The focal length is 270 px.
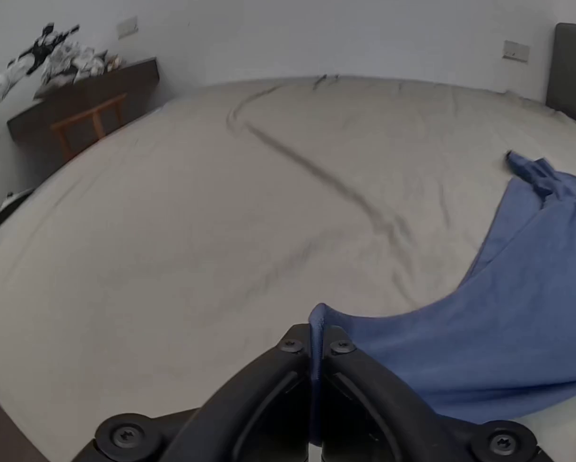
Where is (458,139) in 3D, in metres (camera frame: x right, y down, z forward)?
(0.382, -0.204, 0.500)

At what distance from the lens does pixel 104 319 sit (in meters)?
0.24

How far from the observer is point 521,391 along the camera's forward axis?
130mm

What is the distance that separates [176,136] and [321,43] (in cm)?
89.4

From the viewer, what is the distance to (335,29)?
1024 mm

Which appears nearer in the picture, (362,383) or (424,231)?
(362,383)

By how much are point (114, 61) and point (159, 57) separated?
0.27 metres

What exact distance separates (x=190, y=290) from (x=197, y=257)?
49 mm

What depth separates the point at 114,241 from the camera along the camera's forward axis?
1.119 ft

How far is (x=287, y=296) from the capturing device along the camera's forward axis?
25.0 centimetres

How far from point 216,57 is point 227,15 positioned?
232mm

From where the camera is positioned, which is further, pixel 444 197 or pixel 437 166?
pixel 437 166

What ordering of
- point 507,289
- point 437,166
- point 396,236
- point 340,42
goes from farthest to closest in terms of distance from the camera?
1. point 340,42
2. point 437,166
3. point 396,236
4. point 507,289

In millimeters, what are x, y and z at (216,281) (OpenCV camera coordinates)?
(-75, 53, 273)

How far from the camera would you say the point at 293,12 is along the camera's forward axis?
39.36 inches

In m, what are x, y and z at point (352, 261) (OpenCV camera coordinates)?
(0.067, 0.032, 0.274)

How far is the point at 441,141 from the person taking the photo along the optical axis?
0.50 meters

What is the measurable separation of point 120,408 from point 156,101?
1.71 m

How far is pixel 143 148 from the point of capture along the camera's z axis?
625 mm

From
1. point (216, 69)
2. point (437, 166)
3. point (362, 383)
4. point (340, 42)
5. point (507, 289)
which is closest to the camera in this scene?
point (362, 383)

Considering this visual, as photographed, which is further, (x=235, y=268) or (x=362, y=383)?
(x=235, y=268)

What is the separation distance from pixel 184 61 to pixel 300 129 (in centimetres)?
113.9

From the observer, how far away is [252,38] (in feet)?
3.66
